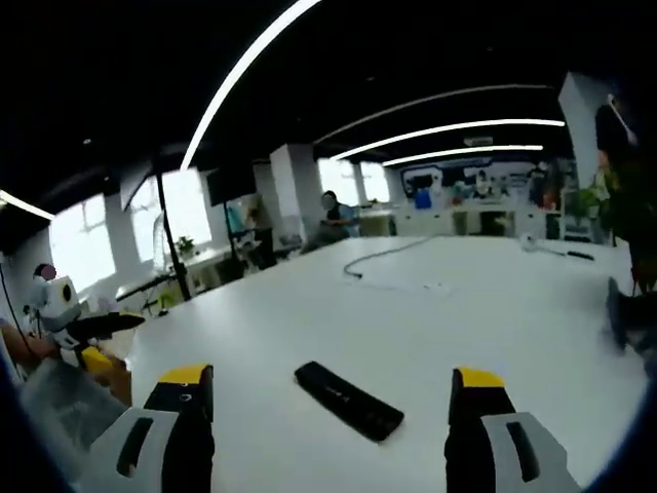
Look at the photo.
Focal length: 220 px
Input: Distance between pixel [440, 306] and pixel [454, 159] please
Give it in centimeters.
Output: Roughly 489.8cm
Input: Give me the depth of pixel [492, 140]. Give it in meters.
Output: Roughly 3.047m
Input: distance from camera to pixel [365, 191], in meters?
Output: Roughly 4.861m
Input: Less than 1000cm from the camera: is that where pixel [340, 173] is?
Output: Yes
